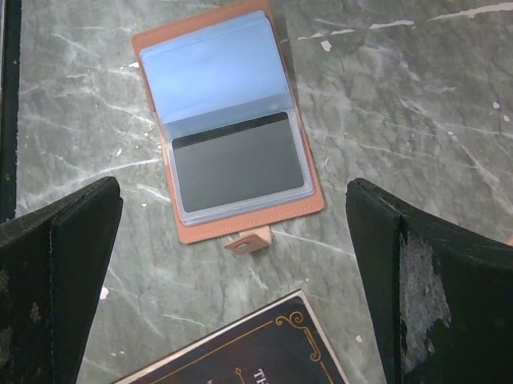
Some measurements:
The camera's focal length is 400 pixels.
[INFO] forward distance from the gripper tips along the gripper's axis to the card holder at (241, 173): 7.6 cm
